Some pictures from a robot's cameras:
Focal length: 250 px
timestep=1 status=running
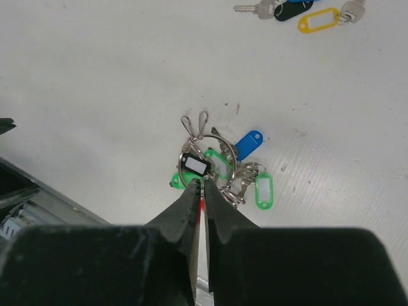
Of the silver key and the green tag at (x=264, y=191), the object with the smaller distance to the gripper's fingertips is the green tag.
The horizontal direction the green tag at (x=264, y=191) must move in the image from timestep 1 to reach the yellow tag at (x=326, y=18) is right.
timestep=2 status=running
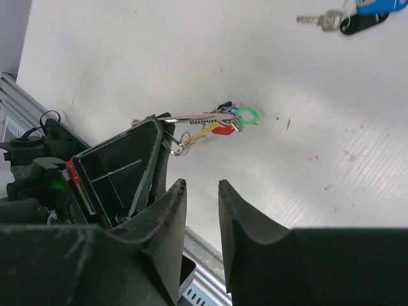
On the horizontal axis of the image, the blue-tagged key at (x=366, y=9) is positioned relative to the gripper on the right.
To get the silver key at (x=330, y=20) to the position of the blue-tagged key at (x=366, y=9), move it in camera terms 3.0 cm to the right, 0.2 cm up and 2.0 cm back.
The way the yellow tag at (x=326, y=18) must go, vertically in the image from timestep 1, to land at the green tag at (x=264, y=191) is down.
